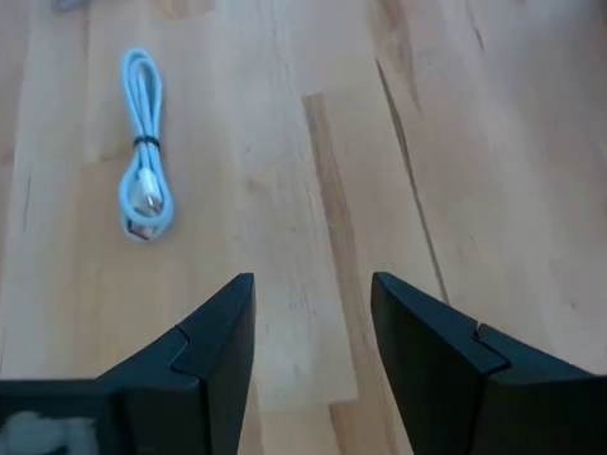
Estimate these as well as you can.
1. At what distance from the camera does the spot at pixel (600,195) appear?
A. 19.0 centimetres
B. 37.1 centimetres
A
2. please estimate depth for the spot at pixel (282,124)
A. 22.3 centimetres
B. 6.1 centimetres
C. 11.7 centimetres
A
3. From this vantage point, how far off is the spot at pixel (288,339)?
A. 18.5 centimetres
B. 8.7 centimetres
A
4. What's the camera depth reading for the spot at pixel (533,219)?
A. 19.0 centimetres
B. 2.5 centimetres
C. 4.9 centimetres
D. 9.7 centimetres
A
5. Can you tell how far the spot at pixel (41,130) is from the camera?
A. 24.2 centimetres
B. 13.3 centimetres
A
